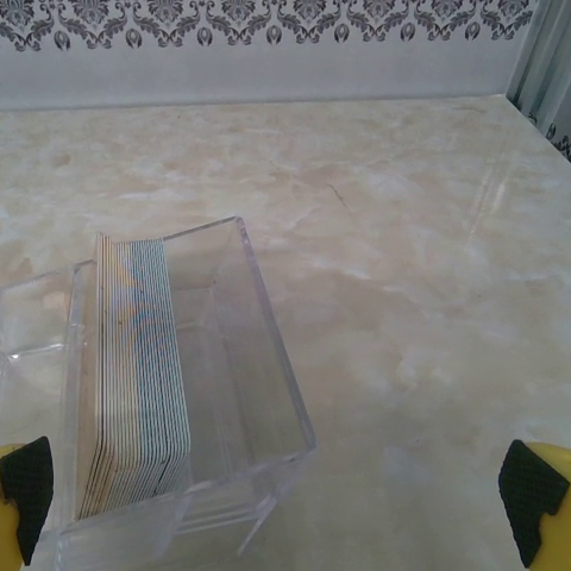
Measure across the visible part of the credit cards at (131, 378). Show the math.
Physical span ≈ 2.3 cm
Edge pixels: (98, 376), (182, 382)
Apparent span = √((182 - 98)² + (382 - 376)²) = 84 px
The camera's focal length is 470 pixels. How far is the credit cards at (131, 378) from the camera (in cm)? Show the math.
Distance = focal length × physical span / apparent span = 470 × 2.3 / 84 = 12.9 cm
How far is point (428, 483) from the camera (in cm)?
17.8
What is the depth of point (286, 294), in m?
0.25
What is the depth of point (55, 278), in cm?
25.2
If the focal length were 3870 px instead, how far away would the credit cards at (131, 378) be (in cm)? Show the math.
Distance = focal length × physical span / apparent span = 3870 × 2.3 / 84 = 106.0 cm
